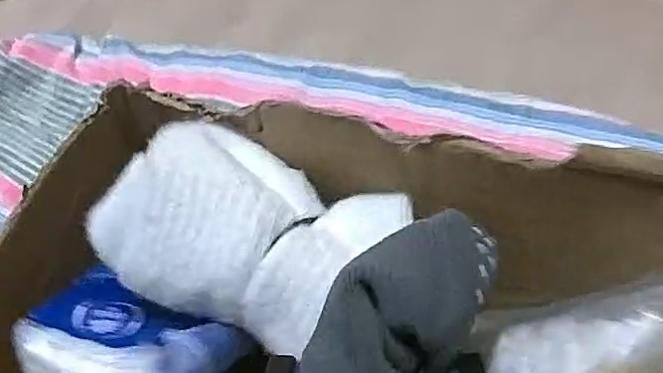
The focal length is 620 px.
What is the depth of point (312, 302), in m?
0.132
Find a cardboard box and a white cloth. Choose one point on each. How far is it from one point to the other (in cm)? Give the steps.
Cardboard box: at (609, 217), depth ≈ 12.1 cm
White cloth: at (211, 226), depth ≈ 14.1 cm
Gap across the image ≈ 8.6 cm
Depth gap = 14.1 - 12.1 = 2.0 cm
Distance = √(gap across the image² + depth gap²) = √(8.6² + 2.0²) = 8.8 cm
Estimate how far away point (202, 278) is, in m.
0.138
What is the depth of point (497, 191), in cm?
13.3
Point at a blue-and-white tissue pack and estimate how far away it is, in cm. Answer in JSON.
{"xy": [106, 349], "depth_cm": 14.2}
